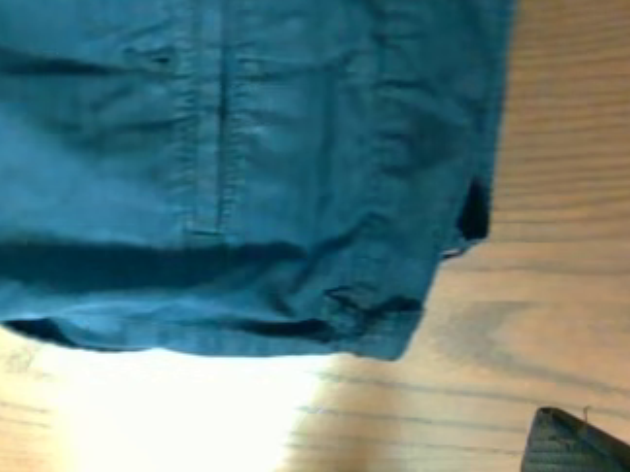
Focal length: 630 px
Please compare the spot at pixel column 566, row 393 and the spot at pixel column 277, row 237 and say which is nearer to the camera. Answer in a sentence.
Checking the spot at pixel column 566, row 393 against the spot at pixel column 277, row 237, the one with less depth is the spot at pixel column 277, row 237.
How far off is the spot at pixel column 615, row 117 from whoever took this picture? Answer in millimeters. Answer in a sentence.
The distance between the lens and the spot at pixel column 615, row 117 is 268 mm.
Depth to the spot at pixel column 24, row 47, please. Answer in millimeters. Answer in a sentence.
The range from the camera to the spot at pixel column 24, row 47 is 233 mm.
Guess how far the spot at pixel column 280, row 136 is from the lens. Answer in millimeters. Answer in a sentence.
The camera is separated from the spot at pixel column 280, row 136 by 246 mm.
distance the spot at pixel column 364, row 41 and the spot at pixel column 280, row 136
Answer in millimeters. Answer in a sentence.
As the crow flies, the spot at pixel column 364, row 41 to the spot at pixel column 280, row 136 is 46 mm.
